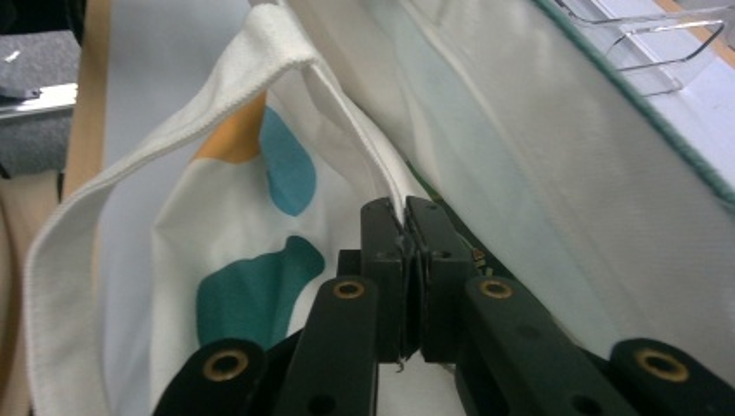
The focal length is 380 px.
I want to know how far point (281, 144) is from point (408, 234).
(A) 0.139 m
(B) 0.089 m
A
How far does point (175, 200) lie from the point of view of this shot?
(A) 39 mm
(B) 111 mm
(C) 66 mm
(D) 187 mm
D
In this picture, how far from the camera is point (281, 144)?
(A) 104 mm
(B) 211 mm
B
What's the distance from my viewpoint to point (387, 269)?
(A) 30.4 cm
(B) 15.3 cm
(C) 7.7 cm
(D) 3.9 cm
C
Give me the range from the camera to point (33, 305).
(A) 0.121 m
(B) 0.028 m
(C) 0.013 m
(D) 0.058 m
A
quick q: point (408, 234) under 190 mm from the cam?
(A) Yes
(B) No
A
